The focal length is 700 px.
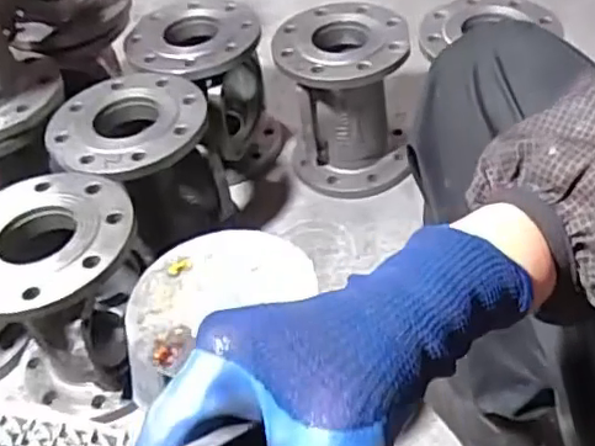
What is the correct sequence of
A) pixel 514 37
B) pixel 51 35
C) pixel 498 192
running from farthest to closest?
1. pixel 51 35
2. pixel 514 37
3. pixel 498 192

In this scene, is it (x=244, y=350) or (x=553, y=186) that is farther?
(x=553, y=186)

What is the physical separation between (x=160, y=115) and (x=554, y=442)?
1.980 feet

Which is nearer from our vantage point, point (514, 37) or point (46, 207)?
point (514, 37)

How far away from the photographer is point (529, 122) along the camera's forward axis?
1.058 feet

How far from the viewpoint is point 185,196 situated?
0.938m

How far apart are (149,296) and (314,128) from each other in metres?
0.455

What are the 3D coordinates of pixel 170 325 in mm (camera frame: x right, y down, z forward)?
(-110, 90, 632)

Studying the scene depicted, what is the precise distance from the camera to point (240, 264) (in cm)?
67.2

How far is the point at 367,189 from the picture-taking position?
108.3 centimetres

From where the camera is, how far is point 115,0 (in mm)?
1073

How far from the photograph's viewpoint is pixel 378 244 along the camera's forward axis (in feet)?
3.305

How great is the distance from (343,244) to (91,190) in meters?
0.368

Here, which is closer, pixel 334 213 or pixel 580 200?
pixel 580 200

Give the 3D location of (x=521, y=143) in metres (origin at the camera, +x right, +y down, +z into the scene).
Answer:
(0.102, -0.036, 0.307)

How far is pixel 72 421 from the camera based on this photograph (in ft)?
2.033

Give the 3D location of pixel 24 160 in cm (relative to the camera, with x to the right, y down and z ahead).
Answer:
(-35.0, -8.2, 93.3)

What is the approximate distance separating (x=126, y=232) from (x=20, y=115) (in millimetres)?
259

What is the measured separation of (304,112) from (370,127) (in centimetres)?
10.7

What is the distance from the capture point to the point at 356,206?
108.1cm

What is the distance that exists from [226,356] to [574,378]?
253 mm

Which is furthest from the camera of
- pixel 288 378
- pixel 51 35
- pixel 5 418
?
pixel 51 35

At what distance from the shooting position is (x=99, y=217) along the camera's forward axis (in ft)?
2.546
